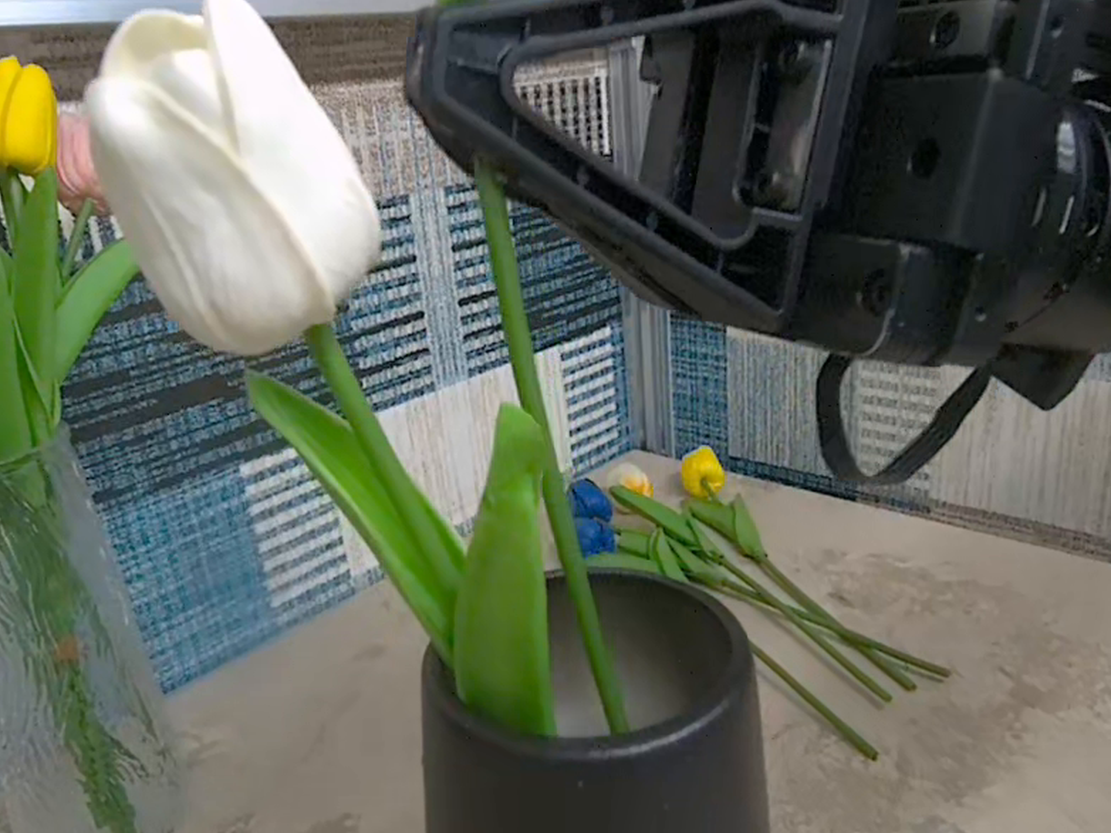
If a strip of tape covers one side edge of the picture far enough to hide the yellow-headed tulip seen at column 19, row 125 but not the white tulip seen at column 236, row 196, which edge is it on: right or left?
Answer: left
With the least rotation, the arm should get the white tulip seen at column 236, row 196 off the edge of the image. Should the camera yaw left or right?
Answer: right
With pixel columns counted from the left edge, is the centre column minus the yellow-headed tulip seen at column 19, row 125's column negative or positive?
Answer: positive
